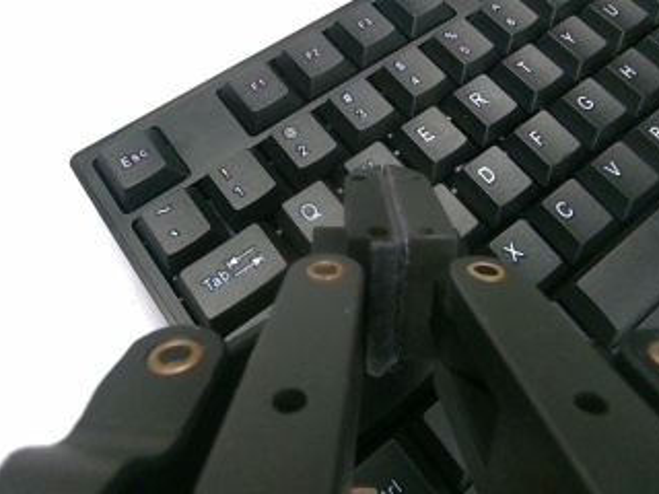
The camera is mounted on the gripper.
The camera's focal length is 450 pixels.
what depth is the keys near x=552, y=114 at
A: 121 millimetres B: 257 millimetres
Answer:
A: 121 millimetres
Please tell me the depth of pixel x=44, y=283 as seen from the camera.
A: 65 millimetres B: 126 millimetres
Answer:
B: 126 millimetres
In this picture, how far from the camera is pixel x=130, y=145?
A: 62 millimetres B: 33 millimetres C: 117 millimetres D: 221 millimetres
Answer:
C: 117 millimetres
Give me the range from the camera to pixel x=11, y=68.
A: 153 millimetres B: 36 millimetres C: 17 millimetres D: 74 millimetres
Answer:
A: 153 millimetres
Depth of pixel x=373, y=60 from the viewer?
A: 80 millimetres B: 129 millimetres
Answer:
B: 129 millimetres
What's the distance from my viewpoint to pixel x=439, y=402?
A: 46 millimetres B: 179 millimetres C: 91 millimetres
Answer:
C: 91 millimetres
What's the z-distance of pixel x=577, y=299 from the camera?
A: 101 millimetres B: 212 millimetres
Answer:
A: 101 millimetres
